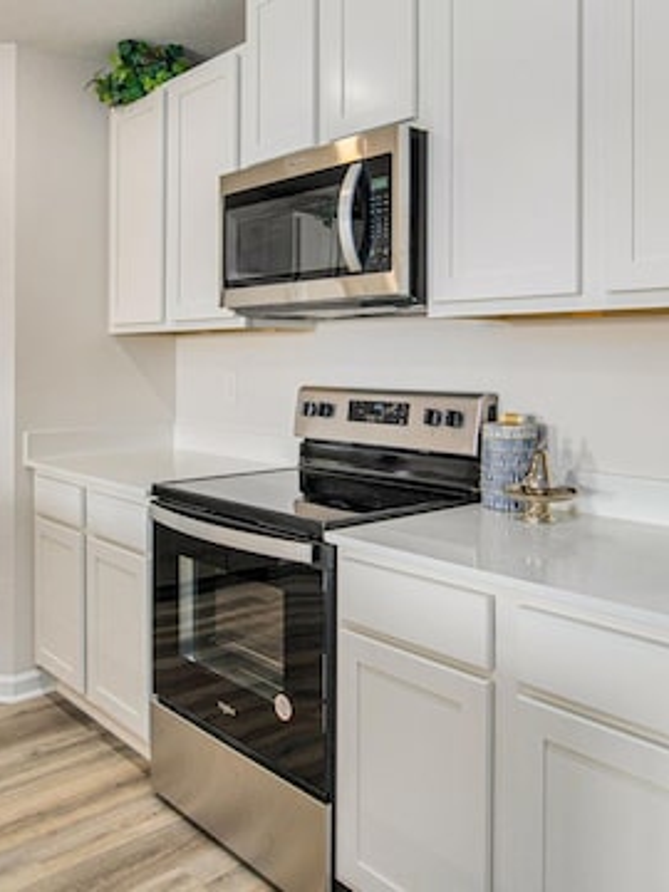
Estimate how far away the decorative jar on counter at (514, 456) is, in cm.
205.9
